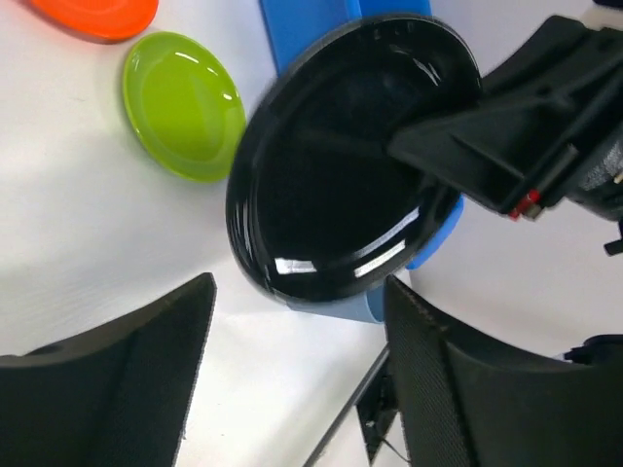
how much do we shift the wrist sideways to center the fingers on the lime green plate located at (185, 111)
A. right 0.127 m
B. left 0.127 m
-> B
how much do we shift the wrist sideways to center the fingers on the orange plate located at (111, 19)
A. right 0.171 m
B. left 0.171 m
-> B
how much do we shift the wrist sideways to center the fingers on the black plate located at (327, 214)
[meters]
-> Right 0.014 m.
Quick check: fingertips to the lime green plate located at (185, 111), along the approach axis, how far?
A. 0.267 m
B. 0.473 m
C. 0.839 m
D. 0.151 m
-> A
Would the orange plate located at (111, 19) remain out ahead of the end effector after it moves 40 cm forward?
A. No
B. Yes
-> A
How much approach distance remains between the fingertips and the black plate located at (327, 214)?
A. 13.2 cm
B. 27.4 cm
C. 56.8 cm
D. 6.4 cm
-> D
